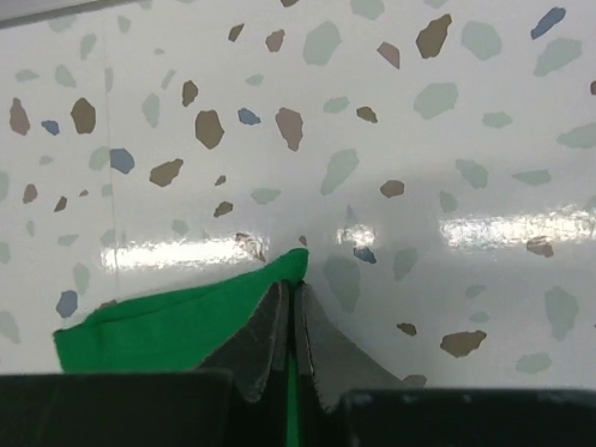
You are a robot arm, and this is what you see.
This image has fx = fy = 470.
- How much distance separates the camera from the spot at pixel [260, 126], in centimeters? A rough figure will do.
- 22 cm
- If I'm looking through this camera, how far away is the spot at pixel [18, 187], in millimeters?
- 252 mm
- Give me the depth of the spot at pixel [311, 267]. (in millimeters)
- 218 mm
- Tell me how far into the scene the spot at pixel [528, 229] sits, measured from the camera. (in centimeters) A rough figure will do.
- 20 cm
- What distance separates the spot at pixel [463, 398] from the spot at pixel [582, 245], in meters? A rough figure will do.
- 0.19 m
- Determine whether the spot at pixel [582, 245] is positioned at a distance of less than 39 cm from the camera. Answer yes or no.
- yes
